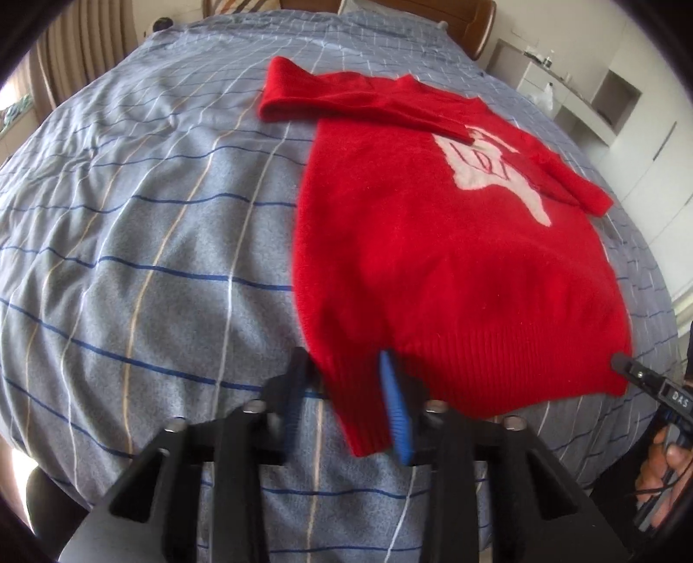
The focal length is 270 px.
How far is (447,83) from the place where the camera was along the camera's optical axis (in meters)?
0.42

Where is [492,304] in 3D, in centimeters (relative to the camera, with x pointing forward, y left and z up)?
(14.0, -8.8, -1.0)

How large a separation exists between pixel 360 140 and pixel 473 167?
0.12 metres

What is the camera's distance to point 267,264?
13.9cm

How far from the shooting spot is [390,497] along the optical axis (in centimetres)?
10.8

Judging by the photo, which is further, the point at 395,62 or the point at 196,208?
the point at 395,62

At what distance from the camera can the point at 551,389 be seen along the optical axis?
0.13 metres

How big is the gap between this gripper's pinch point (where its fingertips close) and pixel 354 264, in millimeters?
49

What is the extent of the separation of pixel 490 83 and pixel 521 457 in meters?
1.10

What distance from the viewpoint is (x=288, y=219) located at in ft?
0.51

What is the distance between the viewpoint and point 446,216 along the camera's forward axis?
0.558 feet

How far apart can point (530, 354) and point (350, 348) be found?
113mm

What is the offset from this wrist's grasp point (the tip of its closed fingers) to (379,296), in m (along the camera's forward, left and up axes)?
(0.006, -0.019, 0.030)

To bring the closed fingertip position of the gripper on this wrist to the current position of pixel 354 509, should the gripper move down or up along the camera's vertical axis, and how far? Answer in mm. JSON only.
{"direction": "down", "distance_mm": 82}

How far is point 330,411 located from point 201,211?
14.0cm

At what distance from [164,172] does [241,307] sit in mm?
141

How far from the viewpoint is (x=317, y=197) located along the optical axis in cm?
16.2

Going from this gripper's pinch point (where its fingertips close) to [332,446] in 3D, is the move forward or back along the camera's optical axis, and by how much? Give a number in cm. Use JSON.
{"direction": "back", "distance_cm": 2.0}

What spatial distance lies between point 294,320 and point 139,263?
101 millimetres

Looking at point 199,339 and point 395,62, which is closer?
point 199,339

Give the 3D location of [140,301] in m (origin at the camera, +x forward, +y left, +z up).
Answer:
(0.114, 0.110, -0.007)

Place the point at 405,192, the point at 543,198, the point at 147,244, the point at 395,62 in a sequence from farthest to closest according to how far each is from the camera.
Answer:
the point at 395,62, the point at 543,198, the point at 405,192, the point at 147,244

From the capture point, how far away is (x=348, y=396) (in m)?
0.12

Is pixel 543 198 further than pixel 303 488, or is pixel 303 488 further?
pixel 543 198

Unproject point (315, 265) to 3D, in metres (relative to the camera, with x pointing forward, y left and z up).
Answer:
(0.137, 0.014, 0.012)

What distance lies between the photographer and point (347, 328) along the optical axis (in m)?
0.12

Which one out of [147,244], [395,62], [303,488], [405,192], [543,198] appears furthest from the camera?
[395,62]
